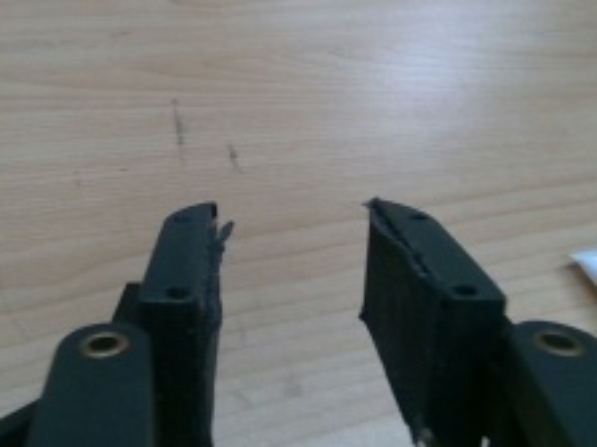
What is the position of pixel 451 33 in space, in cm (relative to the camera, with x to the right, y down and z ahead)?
(8.1, -10.2, 32.0)

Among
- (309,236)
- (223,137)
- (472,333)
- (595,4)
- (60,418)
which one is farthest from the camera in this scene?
(595,4)

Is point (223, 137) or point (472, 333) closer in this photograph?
point (472, 333)

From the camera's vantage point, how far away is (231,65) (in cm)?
28.2

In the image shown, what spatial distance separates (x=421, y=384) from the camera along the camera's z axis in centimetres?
8.5

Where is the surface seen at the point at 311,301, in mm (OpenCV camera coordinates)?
(4, 27, 205)

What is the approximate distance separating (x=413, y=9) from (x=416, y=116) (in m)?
0.091

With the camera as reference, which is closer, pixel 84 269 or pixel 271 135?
pixel 84 269

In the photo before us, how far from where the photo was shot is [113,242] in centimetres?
20.9

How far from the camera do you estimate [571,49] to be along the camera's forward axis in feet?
1.067

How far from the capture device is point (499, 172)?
0.847 ft

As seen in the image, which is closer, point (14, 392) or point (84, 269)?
point (14, 392)

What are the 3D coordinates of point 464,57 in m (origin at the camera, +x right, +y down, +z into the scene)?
(0.084, -0.085, 0.308)

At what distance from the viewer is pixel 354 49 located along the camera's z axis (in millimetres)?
302

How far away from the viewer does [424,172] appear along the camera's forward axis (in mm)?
252

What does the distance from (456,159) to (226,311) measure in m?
0.125

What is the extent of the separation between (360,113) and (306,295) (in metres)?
0.102

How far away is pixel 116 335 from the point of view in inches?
2.81

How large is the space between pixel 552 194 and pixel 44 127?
0.217 metres

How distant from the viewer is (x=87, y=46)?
0.914 feet

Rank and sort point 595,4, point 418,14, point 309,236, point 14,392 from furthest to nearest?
1. point 595,4
2. point 418,14
3. point 309,236
4. point 14,392

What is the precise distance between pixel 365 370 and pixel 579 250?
104 millimetres

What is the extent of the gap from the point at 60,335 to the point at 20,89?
0.130m
